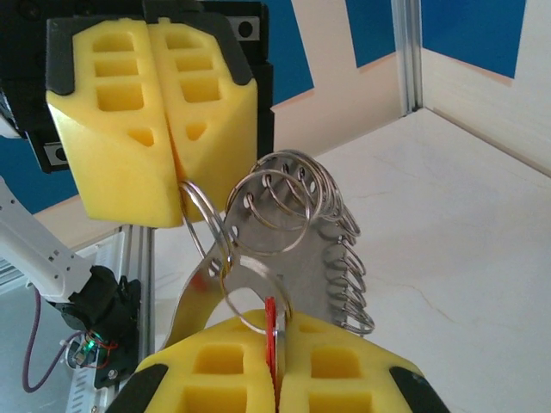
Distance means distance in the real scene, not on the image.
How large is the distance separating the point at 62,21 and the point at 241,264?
84 mm

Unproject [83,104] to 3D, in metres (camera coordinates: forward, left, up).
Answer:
(0.076, 0.043, 0.023)

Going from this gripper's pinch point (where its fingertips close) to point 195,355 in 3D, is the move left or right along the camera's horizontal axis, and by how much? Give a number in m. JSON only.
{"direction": "left", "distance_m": 0.017}

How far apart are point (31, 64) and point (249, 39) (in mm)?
81

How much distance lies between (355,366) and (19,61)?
135 mm

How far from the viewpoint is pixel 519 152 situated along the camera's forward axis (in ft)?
2.00

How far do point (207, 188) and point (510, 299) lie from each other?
0.49m

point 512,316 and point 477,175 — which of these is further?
point 477,175

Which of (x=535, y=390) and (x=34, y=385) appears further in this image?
(x=34, y=385)

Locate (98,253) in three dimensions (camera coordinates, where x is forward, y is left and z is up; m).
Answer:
(0.788, 0.410, -0.110)

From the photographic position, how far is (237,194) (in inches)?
3.49

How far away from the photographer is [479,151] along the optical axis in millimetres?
641

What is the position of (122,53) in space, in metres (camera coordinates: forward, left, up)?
(0.089, 0.040, 0.040)

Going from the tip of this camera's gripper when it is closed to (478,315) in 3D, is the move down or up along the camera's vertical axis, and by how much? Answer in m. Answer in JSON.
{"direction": "down", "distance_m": 0.106}

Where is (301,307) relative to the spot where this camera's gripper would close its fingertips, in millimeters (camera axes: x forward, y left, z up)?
(16, -8, 1)

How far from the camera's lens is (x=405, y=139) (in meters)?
0.74

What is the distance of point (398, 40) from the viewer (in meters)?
0.75

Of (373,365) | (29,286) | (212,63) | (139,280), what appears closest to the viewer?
(373,365)

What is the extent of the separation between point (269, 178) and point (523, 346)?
1.468ft

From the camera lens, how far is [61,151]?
138 mm

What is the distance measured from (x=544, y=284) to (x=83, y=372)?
69.9 cm

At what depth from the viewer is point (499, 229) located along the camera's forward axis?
50.8cm

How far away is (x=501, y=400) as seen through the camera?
36.0cm

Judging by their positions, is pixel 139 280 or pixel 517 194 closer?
pixel 517 194

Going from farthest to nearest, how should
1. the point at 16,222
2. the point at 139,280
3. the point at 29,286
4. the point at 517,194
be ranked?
the point at 29,286 > the point at 139,280 > the point at 517,194 > the point at 16,222

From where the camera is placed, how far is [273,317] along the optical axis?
7.2 centimetres

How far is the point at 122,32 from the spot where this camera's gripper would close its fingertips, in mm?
94
